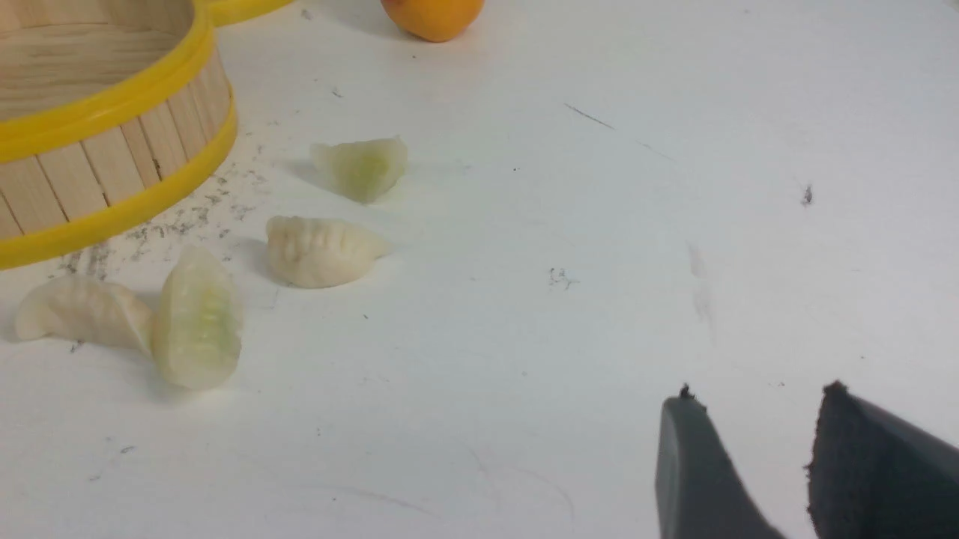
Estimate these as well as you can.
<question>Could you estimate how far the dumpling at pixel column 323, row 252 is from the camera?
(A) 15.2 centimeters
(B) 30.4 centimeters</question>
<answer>B</answer>
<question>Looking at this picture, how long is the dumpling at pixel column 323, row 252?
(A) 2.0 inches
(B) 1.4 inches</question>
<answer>A</answer>
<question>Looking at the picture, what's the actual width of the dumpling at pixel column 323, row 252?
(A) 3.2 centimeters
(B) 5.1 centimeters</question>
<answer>A</answer>
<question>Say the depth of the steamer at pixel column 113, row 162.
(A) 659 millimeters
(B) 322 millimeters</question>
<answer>B</answer>
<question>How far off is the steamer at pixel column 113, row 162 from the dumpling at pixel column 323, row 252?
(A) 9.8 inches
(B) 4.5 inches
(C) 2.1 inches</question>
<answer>B</answer>
